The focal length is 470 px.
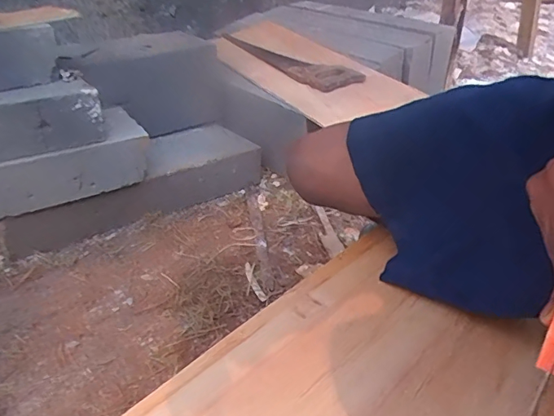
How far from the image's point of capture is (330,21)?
1421 mm

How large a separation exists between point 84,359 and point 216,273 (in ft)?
0.872

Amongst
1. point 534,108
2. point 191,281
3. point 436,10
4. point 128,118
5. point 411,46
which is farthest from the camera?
point 436,10

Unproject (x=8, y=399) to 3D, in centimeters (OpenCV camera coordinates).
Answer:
(-35.7, 25.4, 61.4)

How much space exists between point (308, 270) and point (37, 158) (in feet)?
1.695

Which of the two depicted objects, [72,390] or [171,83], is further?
[171,83]

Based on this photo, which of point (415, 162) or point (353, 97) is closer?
point (415, 162)

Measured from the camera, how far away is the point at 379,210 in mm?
568

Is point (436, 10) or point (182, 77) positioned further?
point (436, 10)

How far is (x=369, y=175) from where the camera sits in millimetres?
550

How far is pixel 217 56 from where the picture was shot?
1159mm

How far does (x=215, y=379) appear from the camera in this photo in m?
0.412

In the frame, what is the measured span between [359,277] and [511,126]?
225mm

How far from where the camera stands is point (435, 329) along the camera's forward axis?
504 millimetres

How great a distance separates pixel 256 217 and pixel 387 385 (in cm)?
62.7

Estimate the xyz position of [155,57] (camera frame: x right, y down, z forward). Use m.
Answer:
(-0.271, -0.334, 1.041)

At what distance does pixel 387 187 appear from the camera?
54.4 cm

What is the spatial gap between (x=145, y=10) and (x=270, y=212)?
2.601 ft

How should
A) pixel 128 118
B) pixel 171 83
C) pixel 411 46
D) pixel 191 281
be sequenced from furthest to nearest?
1. pixel 411 46
2. pixel 171 83
3. pixel 128 118
4. pixel 191 281

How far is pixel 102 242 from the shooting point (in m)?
0.905

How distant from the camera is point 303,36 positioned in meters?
1.335

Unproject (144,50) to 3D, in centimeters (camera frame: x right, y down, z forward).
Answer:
(-29.3, -34.8, 103.5)

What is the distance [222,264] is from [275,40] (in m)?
0.704
